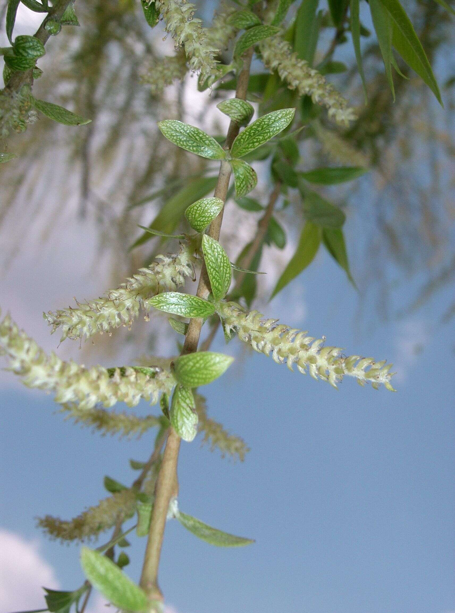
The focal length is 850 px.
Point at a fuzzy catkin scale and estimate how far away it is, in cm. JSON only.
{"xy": [301, 349], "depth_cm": 16.0}
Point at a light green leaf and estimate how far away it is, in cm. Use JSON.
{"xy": [211, 533], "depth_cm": 16.0}
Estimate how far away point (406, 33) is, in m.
0.21
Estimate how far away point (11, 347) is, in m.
0.13
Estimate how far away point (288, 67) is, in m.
0.22
